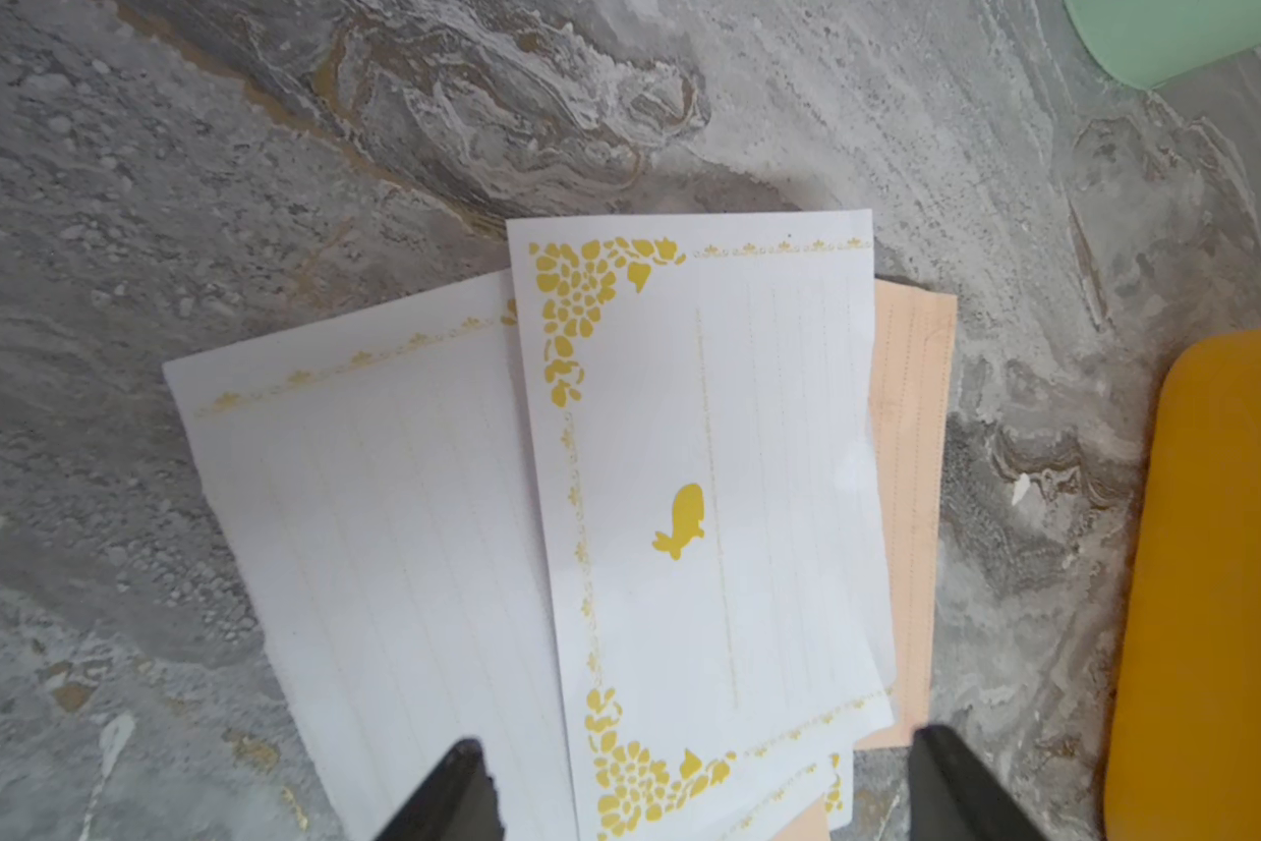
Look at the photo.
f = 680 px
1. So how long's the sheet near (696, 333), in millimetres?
It's 148 mm long.
